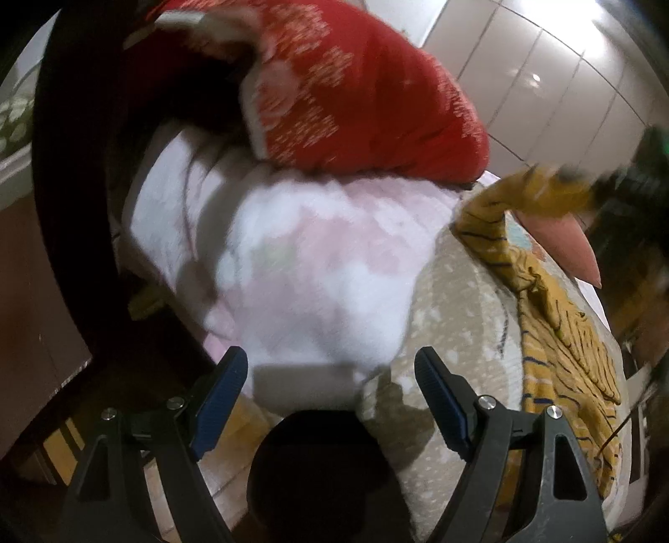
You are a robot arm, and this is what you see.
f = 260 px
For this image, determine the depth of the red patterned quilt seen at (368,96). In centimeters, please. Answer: 19.5 cm.
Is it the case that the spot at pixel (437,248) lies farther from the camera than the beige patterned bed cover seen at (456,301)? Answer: Yes.
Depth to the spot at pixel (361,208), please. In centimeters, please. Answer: 27.9 cm.
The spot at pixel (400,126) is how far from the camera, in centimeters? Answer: 28.4 cm.
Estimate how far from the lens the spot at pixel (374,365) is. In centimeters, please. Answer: 17.0 cm.
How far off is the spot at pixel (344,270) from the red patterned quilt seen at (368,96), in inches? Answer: 6.6 in.
